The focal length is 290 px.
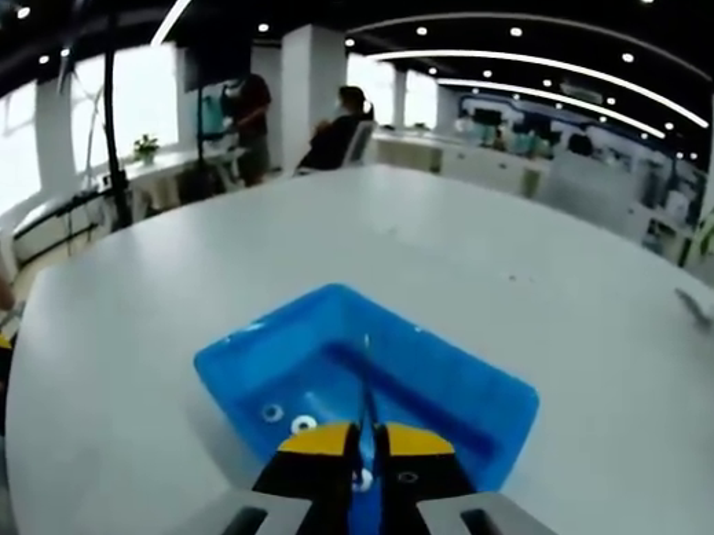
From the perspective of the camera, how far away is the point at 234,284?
32.0cm

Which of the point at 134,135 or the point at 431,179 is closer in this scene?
the point at 431,179

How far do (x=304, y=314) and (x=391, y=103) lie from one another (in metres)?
5.961

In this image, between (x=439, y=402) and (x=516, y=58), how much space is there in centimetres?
501.6

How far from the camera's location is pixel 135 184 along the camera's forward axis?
1471 mm

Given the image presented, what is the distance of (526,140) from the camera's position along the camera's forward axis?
4042mm

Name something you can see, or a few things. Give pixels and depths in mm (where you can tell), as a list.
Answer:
- tweezers (370,410)
- container (471,405): 161 mm

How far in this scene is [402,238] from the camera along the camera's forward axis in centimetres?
44.8

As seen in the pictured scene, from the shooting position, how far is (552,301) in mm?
302

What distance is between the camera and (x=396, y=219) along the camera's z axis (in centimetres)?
52.6

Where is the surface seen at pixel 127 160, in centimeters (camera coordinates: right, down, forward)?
(-256.0, -122.4, 233.0)

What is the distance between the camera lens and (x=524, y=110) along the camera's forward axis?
13.444ft

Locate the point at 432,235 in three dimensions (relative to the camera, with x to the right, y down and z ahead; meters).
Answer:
(0.123, -0.052, 0.461)

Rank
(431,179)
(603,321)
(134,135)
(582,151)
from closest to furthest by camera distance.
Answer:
(603,321) → (431,179) → (134,135) → (582,151)

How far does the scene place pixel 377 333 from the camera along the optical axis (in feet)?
0.670

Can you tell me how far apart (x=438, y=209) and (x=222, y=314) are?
477 millimetres

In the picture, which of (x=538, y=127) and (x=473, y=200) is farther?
(x=538, y=127)

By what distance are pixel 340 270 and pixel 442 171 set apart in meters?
2.526
